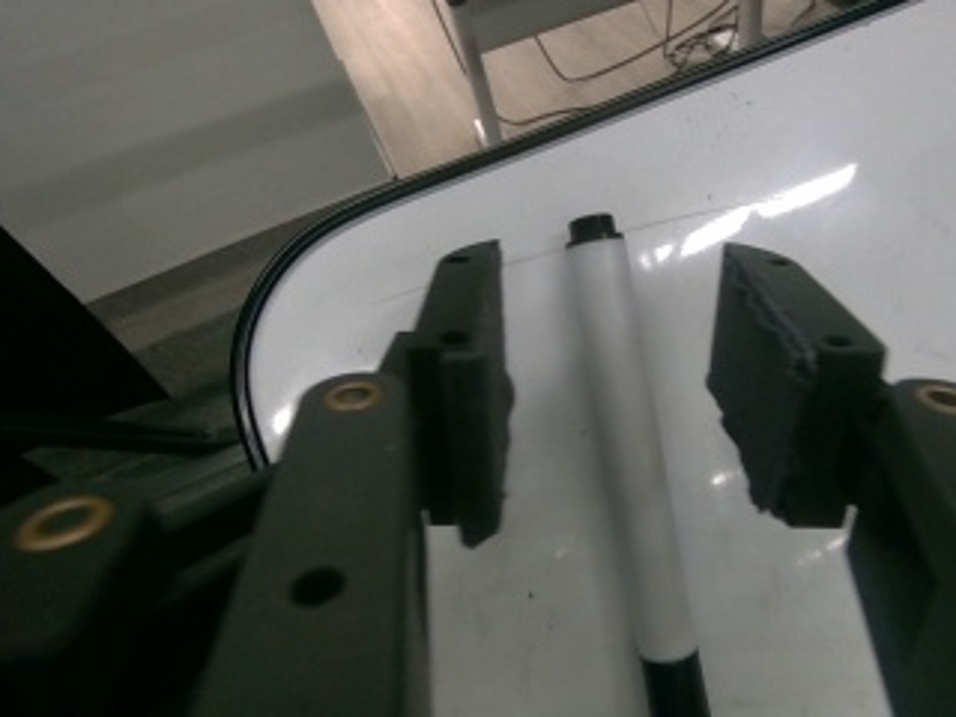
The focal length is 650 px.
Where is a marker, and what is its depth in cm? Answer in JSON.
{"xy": [625, 449], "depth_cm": 11.7}
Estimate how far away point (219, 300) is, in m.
1.480
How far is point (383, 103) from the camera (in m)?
1.288
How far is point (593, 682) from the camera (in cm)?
11.5
